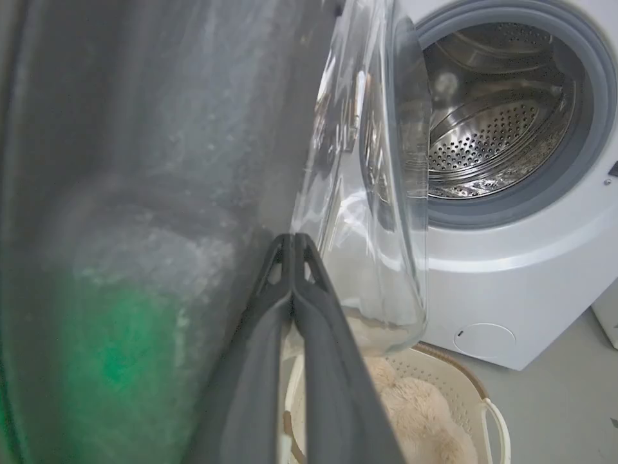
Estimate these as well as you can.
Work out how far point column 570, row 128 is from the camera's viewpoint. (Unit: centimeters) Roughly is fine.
45 cm.
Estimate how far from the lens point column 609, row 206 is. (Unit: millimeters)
462 mm.
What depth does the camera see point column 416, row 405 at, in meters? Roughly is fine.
0.42 m.
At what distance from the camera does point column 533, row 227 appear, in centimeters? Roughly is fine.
51 cm.
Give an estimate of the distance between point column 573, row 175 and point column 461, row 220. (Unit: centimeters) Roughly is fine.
17 cm.
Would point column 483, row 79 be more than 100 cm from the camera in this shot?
No.
